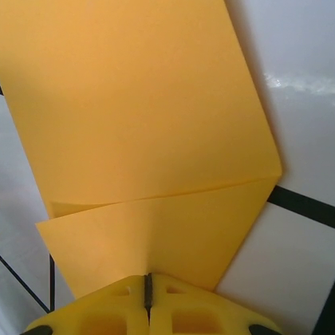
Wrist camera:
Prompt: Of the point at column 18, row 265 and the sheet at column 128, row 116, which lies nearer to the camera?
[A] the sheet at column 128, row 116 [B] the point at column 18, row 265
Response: A

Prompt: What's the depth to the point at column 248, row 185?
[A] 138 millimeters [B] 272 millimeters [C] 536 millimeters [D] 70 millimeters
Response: D

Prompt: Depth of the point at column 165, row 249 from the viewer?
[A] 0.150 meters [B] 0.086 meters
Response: B

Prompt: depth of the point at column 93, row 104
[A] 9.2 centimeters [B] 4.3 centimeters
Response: A

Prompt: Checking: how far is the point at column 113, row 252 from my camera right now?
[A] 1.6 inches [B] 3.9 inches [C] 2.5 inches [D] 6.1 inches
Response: B

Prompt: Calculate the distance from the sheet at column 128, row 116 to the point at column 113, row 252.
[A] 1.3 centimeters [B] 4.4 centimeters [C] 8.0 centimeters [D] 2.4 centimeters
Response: B

